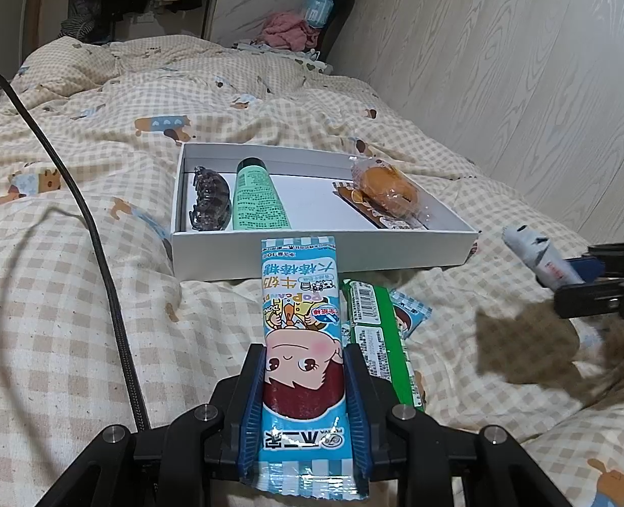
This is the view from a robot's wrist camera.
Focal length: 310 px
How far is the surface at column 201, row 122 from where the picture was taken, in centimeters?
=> 35.2 cm
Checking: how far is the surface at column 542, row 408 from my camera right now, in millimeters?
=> 149 mm
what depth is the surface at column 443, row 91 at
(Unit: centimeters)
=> 84.2 cm
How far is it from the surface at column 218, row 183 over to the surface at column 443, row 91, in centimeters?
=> 88.9 cm
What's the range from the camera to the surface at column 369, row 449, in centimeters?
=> 6.5 cm
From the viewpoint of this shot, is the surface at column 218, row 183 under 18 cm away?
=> no
